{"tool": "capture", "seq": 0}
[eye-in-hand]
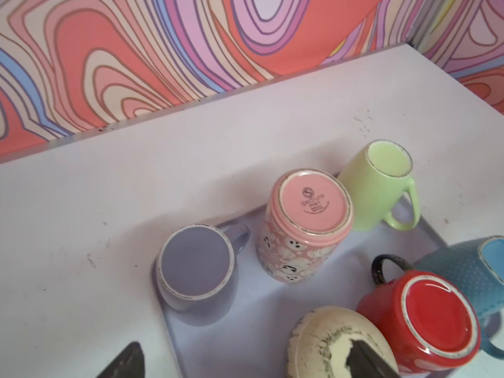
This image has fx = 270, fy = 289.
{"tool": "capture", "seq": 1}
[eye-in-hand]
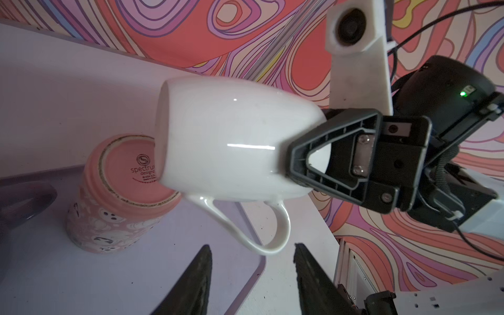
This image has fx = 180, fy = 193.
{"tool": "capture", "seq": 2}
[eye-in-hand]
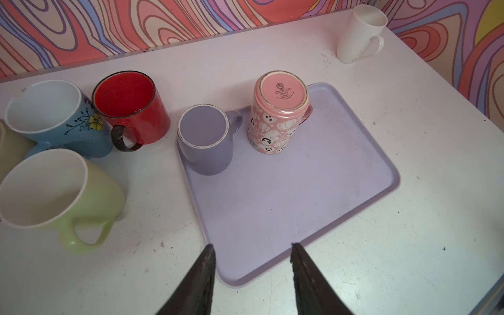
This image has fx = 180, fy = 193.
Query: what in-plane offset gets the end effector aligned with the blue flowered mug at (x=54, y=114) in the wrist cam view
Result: left by 292 mm, then up by 20 mm
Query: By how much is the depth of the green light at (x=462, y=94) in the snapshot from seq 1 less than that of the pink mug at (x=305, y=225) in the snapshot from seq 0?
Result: 100 mm
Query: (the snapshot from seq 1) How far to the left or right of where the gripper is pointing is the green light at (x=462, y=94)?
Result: right by 183 mm
